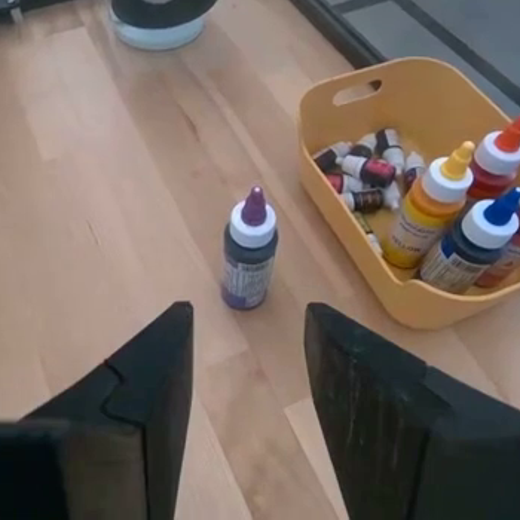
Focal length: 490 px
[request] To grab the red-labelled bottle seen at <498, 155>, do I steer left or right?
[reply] Right.
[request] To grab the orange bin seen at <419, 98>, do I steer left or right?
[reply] Right.
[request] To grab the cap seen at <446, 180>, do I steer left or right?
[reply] Right.
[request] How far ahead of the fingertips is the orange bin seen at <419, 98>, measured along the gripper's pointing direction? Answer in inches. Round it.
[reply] 13 inches.
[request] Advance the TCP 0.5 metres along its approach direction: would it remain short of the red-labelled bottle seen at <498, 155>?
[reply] No.
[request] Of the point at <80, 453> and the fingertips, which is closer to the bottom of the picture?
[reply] The point at <80, 453>.
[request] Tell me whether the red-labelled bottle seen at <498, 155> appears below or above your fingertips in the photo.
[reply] Above.
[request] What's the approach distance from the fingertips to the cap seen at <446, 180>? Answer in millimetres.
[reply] 205 millimetres.
